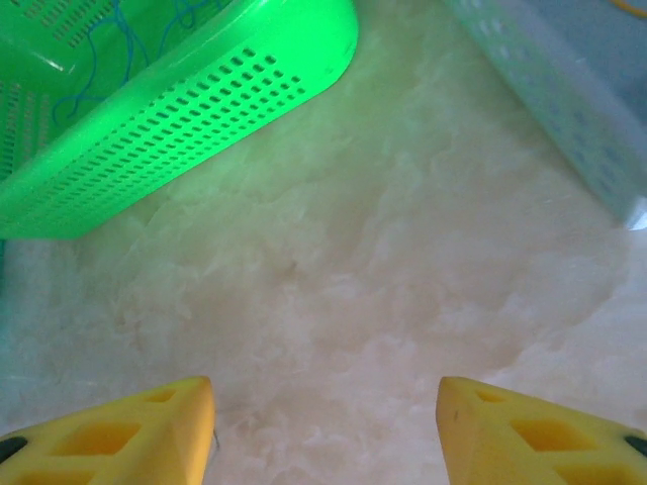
Input: Looking down from my wrist, is the green basket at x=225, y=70 off to my left?
A. No
B. Yes
Output: B. Yes
Input: Estimate how much forward motion is left before the fingertips come level with the green basket.
A. 6.8cm
B. 13.6cm
Output: B. 13.6cm
Input: How far up or down in the gripper frame must the TCP shift to be aligned with the green basket?
A. 6.6cm up
B. 6.6cm down
Output: A. 6.6cm up
